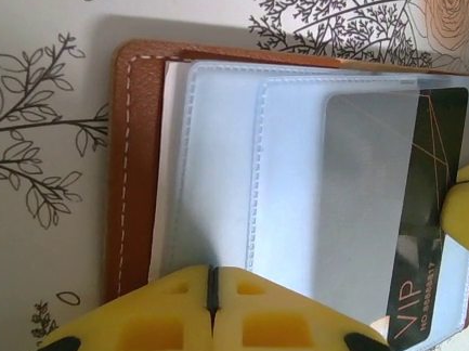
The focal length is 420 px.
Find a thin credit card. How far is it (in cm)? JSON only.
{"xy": [439, 132], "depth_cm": 12.7}
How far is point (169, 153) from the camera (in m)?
0.083
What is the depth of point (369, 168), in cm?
11.1
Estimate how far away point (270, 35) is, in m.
0.102
